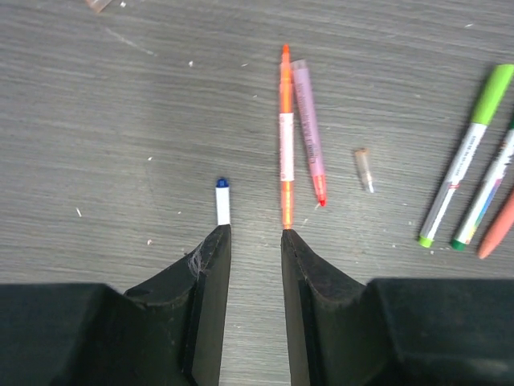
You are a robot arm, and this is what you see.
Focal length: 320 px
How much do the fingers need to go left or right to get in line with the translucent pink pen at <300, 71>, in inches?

1.2 in to the right.

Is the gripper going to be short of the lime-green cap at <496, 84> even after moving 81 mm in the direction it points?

Yes.

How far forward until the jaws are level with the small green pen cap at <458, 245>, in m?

Approx. 0.046 m.

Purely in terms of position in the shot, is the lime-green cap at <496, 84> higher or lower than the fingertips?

Higher.

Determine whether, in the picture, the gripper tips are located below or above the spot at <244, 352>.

Above.

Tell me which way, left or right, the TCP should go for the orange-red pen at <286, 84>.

Right.

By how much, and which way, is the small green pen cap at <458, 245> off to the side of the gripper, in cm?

16.4 cm to the right.

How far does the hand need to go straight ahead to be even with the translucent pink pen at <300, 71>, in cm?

Approx. 11.6 cm.

